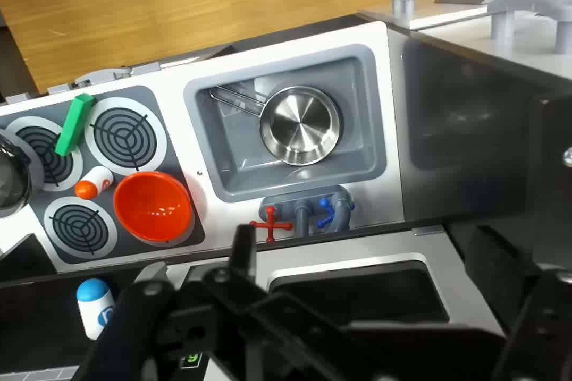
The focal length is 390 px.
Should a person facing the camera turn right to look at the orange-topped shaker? yes
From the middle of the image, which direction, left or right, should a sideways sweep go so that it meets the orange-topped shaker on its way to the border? left
